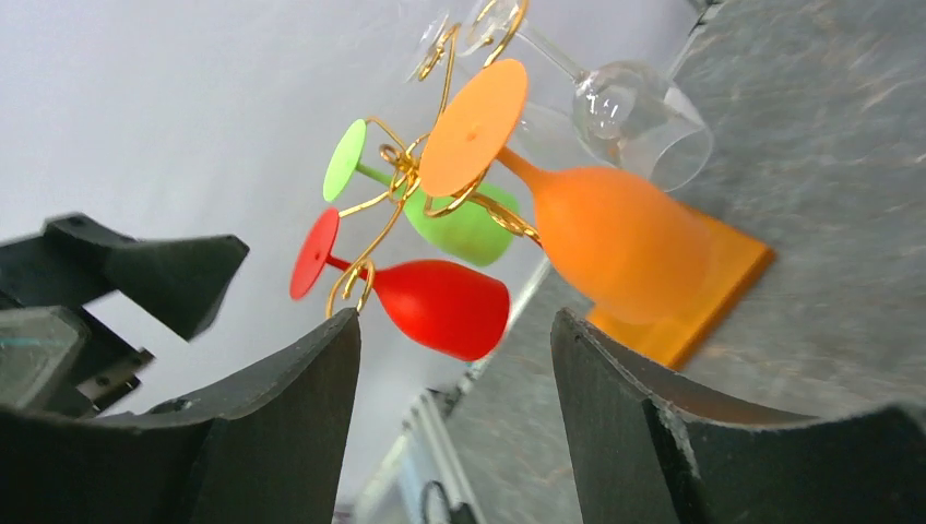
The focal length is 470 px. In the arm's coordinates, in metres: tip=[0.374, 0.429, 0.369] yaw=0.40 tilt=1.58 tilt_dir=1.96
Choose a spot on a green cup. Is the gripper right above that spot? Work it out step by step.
Green cup: pixel (464, 234)
Going straight down, the gripper lands at: (851, 498)
Error right in the picture: about -0.141 m
Error up in the picture: about 0.215 m
Picture right, in the arm's axes = (cos(yaw), sin(yaw)) = (cos(0.40), sin(0.40)) = (0.921, 0.389)
Picture up, in the arm's axes = (-sin(yaw), cos(yaw)) = (-0.389, 0.921)
Move = error right * picture right + error up * picture up = -0.141 * (0.921, 0.389) + 0.215 * (-0.389, 0.921) = (-0.213, 0.143) m
New position = tip + move = (0.374, 0.429) + (-0.213, 0.143) = (0.161, 0.572) m
Length of the move = sqrt((-0.213)^2 + 0.143^2) = 0.257 m
Lined up (within 0.02 m)? 0.257 >= 0.02, so no
